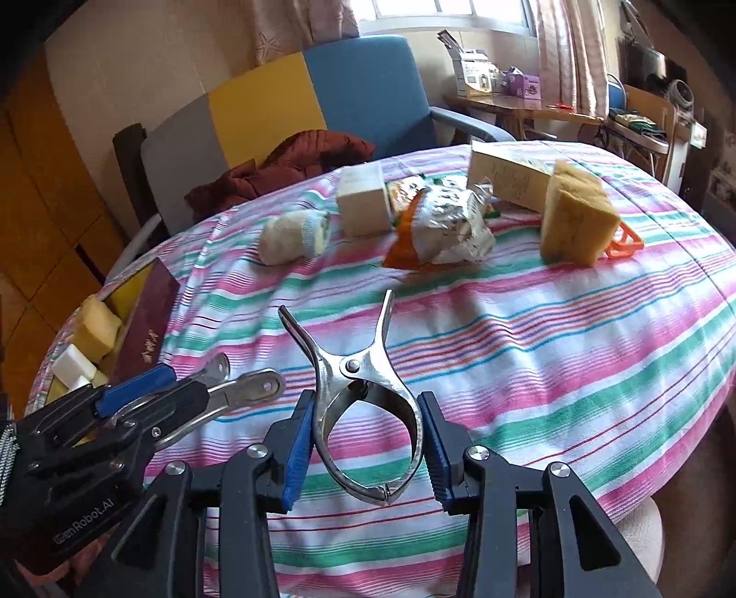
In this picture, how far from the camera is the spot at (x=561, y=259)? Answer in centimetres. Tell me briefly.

The spot at (x=561, y=259) has a depth from the camera of 20.5cm.

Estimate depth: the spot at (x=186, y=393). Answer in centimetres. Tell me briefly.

From the lens, the spot at (x=186, y=393) is about 12.2cm away.

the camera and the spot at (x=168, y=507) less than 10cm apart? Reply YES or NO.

YES.

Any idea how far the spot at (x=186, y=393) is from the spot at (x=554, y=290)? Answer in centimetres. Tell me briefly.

A straight line from the spot at (x=186, y=393) to the spot at (x=554, y=290) would be 25.6cm long.

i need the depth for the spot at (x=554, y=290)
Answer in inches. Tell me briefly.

Seen from the camera, the spot at (x=554, y=290) lies at a depth of 7.3in.

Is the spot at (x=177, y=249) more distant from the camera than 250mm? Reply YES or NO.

YES.

